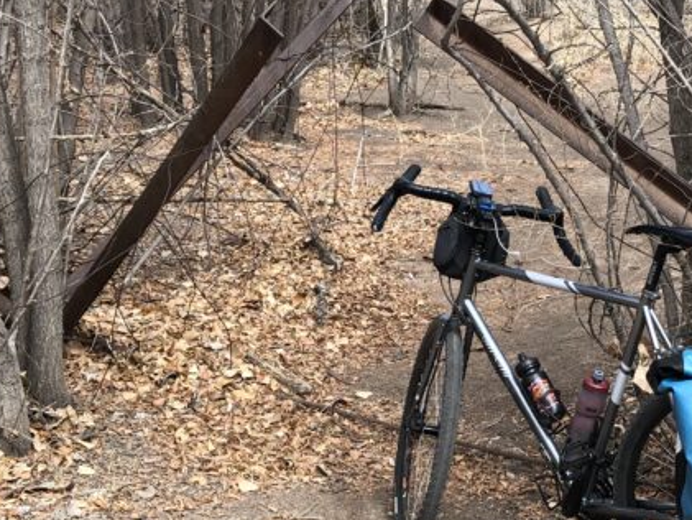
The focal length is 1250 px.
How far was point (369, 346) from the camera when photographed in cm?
686

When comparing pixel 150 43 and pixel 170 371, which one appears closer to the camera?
pixel 170 371

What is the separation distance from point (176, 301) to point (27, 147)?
204 centimetres

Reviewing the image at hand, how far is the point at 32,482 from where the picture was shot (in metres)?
5.16

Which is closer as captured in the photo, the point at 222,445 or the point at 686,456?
the point at 686,456

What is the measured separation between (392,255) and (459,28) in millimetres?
3697

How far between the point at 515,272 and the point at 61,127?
332 cm

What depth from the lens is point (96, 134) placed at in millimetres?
6035

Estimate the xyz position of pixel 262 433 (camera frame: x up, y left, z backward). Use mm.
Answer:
(-794, 378, -5731)

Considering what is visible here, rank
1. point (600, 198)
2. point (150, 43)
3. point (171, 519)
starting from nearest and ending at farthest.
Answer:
point (171, 519) → point (600, 198) → point (150, 43)

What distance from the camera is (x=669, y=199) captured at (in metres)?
4.75

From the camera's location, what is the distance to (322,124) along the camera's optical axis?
480 inches

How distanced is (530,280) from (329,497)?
1454mm

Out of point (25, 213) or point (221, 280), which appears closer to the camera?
point (25, 213)

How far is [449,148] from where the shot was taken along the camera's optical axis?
1159cm

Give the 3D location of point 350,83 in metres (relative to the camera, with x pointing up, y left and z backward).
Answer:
(1.92, -0.07, -13.81)

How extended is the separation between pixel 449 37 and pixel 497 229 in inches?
32.6

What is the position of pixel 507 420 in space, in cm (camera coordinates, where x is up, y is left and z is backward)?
(-75, -75, -577)

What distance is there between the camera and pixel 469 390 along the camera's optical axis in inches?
241

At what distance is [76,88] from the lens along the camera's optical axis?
7.24 metres

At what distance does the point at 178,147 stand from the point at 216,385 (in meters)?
1.26

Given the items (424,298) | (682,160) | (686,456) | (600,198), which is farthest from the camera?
(600,198)

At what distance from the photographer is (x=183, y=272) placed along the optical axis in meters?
7.82
